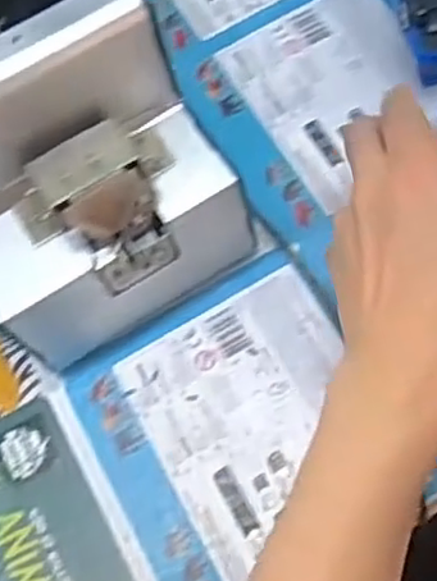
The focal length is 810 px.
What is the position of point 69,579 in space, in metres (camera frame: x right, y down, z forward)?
(-0.069, 0.135, 0.393)

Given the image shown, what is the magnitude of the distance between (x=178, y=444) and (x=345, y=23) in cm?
27.4

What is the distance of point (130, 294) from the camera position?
1.406ft

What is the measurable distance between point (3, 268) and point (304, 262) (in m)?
0.157

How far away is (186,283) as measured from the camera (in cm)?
43.4

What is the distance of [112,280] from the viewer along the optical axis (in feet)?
1.248

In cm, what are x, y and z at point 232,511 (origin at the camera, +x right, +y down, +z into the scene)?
(0.8, 10.5, 39.2)

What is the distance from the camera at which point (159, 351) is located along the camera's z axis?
1.405ft

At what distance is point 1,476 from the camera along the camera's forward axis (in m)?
0.415

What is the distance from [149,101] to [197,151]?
0.034 metres

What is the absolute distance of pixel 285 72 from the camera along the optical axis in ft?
1.581

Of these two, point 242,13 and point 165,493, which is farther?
point 242,13

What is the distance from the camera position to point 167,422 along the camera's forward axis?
0.413 meters

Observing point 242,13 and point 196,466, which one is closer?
point 196,466

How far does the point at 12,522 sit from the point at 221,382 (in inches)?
4.74

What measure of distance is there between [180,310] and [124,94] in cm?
12.1

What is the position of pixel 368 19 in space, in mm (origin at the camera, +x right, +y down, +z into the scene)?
(94, -170, 489)

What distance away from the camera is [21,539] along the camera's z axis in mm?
402

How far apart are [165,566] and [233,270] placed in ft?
0.499

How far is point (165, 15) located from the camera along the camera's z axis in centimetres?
51.2
